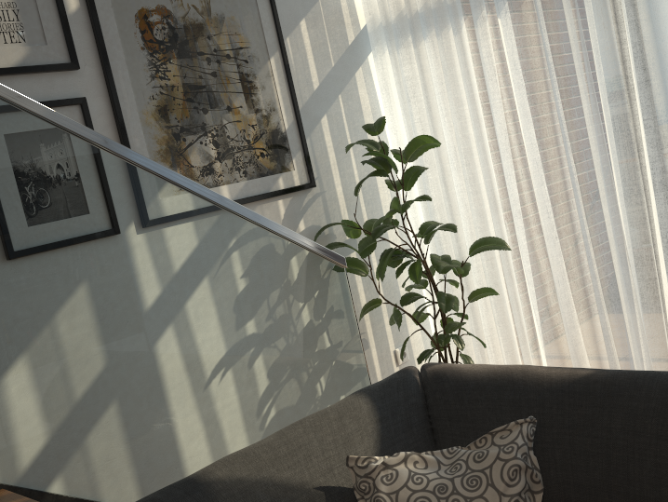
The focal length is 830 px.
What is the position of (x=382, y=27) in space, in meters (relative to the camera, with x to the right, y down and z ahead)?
(0.23, -1.05, 3.89)

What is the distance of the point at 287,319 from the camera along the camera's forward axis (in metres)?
2.10

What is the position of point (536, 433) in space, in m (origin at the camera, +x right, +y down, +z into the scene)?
(0.42, 0.38, 1.69)

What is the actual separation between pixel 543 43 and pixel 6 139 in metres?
2.23

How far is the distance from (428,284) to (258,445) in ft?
7.60

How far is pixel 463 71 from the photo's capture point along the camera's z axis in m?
3.51

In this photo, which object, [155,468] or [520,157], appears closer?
[155,468]

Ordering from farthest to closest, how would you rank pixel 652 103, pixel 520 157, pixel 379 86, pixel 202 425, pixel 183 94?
pixel 379 86, pixel 520 157, pixel 183 94, pixel 652 103, pixel 202 425

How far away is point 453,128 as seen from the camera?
368 centimetres

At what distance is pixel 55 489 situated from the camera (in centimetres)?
169

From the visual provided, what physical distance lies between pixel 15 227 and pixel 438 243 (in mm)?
2433

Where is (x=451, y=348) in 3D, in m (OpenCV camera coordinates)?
(0.57, 0.47, 3.96)

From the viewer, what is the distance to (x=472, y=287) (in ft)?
12.5

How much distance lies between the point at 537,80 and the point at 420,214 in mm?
911

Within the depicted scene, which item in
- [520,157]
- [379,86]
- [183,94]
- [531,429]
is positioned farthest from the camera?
[379,86]

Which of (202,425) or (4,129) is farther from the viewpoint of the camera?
(202,425)

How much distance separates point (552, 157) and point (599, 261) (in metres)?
0.47

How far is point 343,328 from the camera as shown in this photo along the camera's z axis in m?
2.22

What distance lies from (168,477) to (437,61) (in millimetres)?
2384

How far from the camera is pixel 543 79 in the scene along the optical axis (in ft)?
11.1

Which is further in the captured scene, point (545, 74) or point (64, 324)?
point (545, 74)

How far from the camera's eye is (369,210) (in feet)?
12.9

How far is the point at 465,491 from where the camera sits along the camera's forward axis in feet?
5.23
